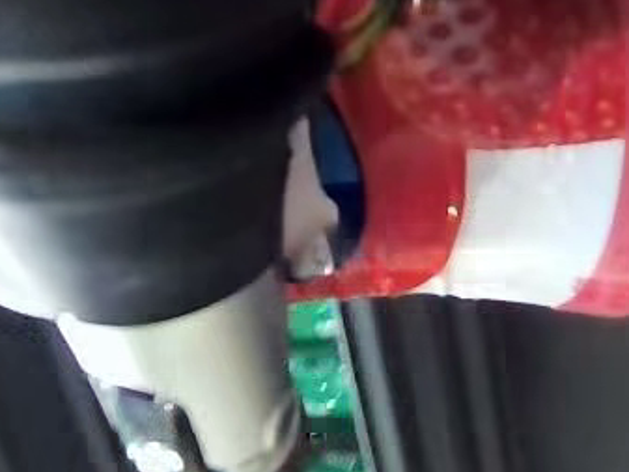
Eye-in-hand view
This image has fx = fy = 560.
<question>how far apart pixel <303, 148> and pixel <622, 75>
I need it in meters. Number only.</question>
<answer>0.051</answer>
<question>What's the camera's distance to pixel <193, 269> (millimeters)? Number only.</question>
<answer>70</answer>
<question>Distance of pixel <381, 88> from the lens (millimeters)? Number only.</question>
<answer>85</answer>
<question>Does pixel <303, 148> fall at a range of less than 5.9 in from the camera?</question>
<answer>yes</answer>
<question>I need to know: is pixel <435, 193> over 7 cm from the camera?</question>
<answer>yes</answer>
